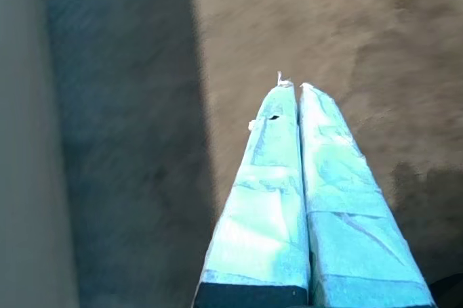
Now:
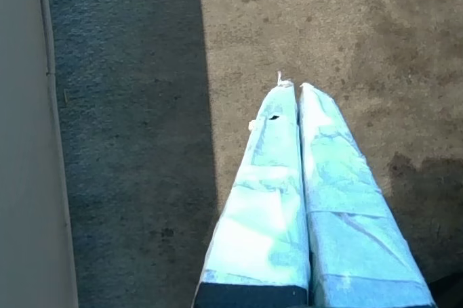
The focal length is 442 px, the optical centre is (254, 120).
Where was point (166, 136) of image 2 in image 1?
[156, 79]
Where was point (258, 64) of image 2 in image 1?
[246, 4]
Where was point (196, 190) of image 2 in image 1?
[188, 133]
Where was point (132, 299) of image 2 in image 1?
[127, 245]
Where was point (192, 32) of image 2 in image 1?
out of view
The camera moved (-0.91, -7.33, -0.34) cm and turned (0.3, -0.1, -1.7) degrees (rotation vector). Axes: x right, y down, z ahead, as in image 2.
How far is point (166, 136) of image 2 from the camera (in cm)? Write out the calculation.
Same point in image 1: (156, 79)
Lens distortion: small
With the camera's turn undone = (156, 79) rotated by (-0.3, 0.1, 1.7) degrees = (158, 78)
Shift in y = 78 − 136 = -58 px
Pixels from centre = 78 − 120 = -42 px
Depth = (focal length × move down − pixels from centre × move ahead) ÷ shift = (442 × (-7.33) − (-42) × (-0.34)) ÷ (-58) = (-3239.86 − 14.28) ÷ (-58) = -3254.14 ÷ (-58) = 56.1 cm
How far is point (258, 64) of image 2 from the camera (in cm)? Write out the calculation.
Same point in image 1: (246, 4)
Lens distortion: small
With the camera's turn undone = (246, 4) rotated by (-0.3, 0.1, 1.7) degrees = (250, 6)
Shift in y = 6 − 64 = -58 px
Pixels from centre = 6 − 120 = -114 px
Depth = (focal length × move down − pixels from centre × move ahead) ÷ shift = (442 × (-7.33) − (-114) × (-0.34)) ÷ (-58) = (-3239.86 − 38.76) ÷ (-58) = -3278.62 ÷ (-58) = 56.5 cm
